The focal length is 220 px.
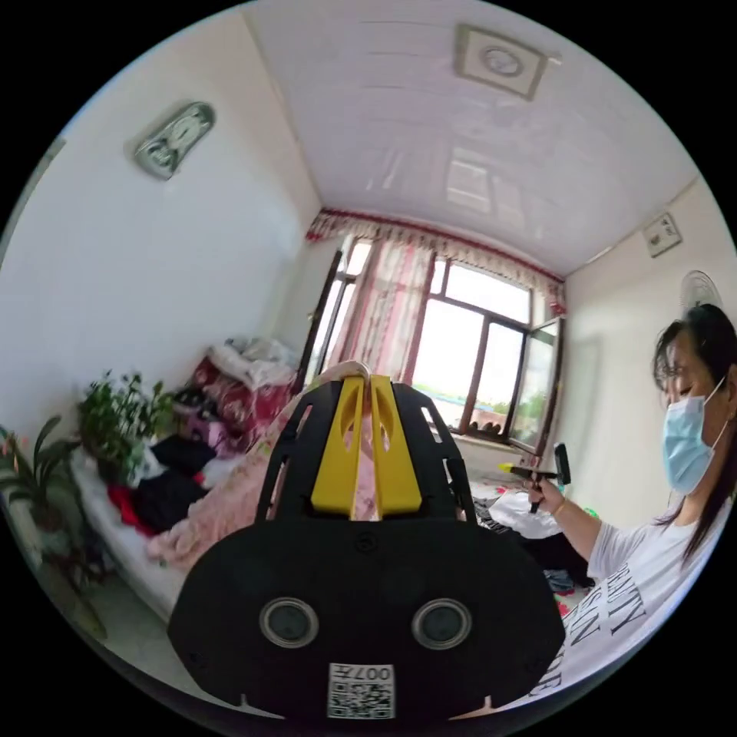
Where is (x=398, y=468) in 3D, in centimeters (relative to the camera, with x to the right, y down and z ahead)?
(1.0, 3.4, 7.3)

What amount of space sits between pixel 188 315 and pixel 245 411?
3.089 ft

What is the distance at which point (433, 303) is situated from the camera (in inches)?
108.98

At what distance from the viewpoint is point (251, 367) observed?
1.730 metres

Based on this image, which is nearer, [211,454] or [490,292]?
[211,454]

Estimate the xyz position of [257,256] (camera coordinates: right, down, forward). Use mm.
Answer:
(-1219, -1273, 1952)

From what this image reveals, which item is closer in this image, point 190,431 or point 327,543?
point 327,543

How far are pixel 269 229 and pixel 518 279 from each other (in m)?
3.175

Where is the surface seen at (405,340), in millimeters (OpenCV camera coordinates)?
(430, -413, 2570)

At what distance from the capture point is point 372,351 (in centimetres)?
259.2

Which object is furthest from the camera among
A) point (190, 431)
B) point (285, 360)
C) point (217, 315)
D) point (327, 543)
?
point (285, 360)

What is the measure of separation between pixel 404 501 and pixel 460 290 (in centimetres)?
321.1

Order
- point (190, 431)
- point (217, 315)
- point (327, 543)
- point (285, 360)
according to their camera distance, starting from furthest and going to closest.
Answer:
point (285, 360) → point (217, 315) → point (190, 431) → point (327, 543)

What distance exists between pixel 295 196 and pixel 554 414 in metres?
4.192

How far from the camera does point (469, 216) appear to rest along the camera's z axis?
6.843ft

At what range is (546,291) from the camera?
2.282 metres

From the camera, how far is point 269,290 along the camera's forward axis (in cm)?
236.9

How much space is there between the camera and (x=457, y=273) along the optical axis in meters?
2.763

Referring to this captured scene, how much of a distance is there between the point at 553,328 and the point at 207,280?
3.885m

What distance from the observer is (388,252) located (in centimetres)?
265.8

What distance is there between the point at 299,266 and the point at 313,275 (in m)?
0.331

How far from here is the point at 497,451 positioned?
233.7 cm
